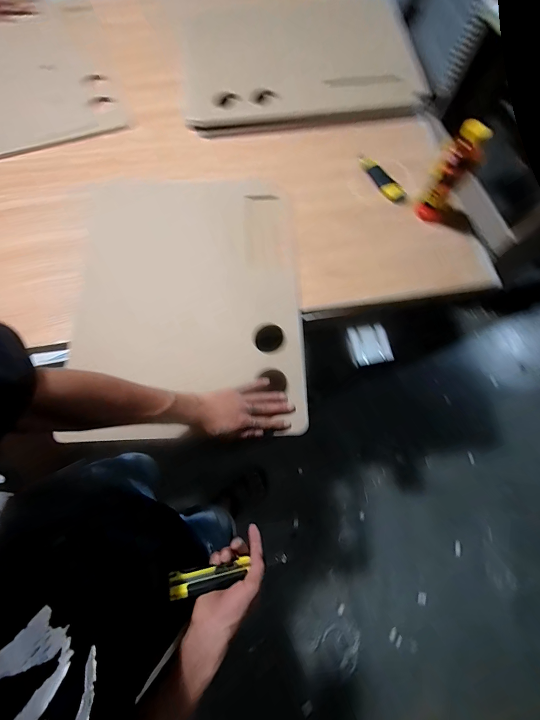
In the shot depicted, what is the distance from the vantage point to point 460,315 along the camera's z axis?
5.326 feet

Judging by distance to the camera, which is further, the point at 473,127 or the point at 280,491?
the point at 280,491

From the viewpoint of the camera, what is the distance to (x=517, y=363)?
1.619 meters

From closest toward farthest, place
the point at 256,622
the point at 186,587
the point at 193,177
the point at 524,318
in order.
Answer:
the point at 186,587, the point at 193,177, the point at 256,622, the point at 524,318

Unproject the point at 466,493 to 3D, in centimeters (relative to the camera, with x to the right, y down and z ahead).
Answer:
(90.6, 61.6, 142.5)

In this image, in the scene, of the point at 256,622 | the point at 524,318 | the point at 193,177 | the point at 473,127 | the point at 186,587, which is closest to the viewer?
the point at 186,587

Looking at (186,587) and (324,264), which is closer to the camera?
(186,587)

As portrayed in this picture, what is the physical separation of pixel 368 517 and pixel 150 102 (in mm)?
1644

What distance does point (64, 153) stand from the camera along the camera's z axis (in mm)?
791

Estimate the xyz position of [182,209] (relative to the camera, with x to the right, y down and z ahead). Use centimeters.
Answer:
(-20.6, -35.5, 73.2)

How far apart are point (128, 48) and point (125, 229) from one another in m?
0.687

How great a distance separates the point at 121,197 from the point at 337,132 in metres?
0.575

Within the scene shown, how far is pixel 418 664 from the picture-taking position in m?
1.117

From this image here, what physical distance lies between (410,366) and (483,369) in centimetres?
47.0

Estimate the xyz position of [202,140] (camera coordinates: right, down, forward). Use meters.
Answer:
(-0.177, -0.576, 0.814)

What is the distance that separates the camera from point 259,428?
553mm

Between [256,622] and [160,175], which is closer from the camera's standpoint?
[160,175]

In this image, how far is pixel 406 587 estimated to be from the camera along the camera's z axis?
48.40 inches

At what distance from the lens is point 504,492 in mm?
1379

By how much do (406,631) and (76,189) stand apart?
5.848 ft

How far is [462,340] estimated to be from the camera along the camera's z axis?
1.620 m

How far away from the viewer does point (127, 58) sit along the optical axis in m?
0.923

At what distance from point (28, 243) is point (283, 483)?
3.815 feet
